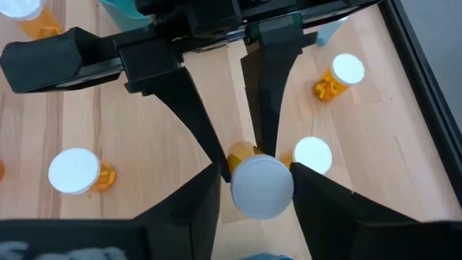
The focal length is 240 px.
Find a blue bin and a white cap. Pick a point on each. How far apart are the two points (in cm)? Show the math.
Blue bin: pixel (128, 19), depth ≈ 30.0 cm
White cap: pixel (262, 180), depth ≈ 9.6 cm
Gap in the image plane ≈ 22.0 cm
Depth gap = 30.0 − 9.6 = 20.4 cm
Straight-line distance = √(gap in the image plane² + depth gap²) = √(22.0² + 20.4²) = 30.0 cm
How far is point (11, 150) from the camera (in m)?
0.285
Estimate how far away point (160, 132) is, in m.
0.315
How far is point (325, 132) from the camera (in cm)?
34.6
